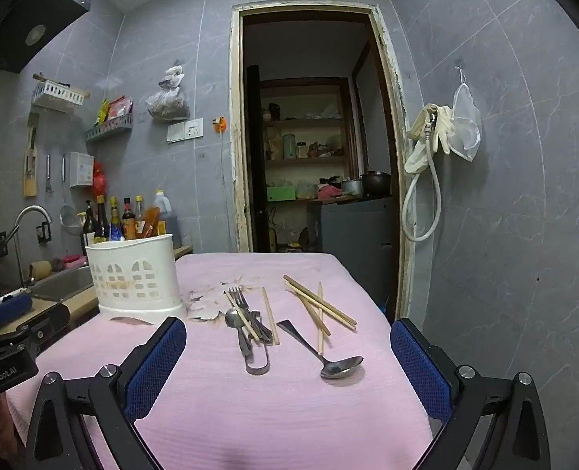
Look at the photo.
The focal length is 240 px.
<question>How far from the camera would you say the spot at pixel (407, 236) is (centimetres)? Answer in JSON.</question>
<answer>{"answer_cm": 86.7}</answer>
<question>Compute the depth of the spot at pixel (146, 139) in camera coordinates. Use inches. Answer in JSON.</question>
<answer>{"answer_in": 36.3}</answer>
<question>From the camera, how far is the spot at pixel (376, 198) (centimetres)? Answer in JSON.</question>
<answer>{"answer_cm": 134.7}</answer>
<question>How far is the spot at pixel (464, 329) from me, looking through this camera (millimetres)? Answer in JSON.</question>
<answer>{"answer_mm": 678}</answer>
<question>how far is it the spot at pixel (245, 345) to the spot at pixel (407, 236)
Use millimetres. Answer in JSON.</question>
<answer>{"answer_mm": 804}</answer>
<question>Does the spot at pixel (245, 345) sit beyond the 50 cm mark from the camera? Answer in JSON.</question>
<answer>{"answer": false}</answer>
